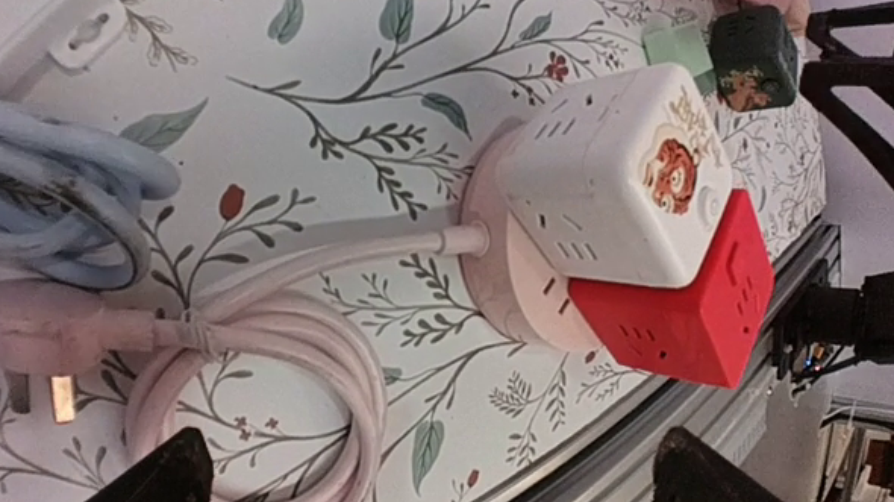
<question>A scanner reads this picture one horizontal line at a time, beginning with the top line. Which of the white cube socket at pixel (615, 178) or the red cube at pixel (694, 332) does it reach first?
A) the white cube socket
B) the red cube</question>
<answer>A</answer>
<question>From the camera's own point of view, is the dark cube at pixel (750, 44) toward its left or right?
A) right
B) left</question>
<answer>A</answer>
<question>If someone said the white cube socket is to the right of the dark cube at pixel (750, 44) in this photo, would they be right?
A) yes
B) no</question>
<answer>B</answer>
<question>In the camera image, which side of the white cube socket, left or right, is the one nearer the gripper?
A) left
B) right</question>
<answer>A</answer>
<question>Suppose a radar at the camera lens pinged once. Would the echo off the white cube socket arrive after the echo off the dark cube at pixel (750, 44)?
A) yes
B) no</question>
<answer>B</answer>
